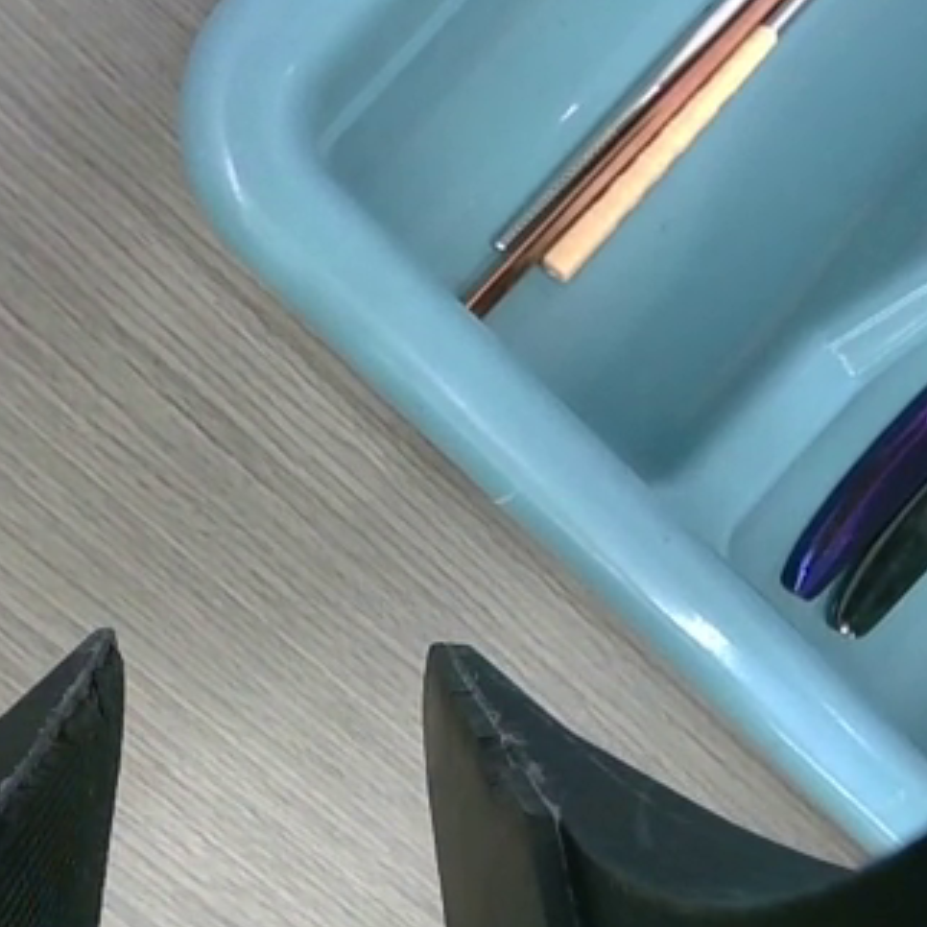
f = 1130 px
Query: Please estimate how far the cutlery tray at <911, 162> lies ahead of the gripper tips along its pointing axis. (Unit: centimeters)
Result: 17.0 cm
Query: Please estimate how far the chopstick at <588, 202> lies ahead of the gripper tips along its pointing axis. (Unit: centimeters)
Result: 15.7 cm
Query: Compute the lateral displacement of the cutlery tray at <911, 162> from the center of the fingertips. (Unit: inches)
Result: right: 6.2 in
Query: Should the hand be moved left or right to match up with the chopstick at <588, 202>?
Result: right
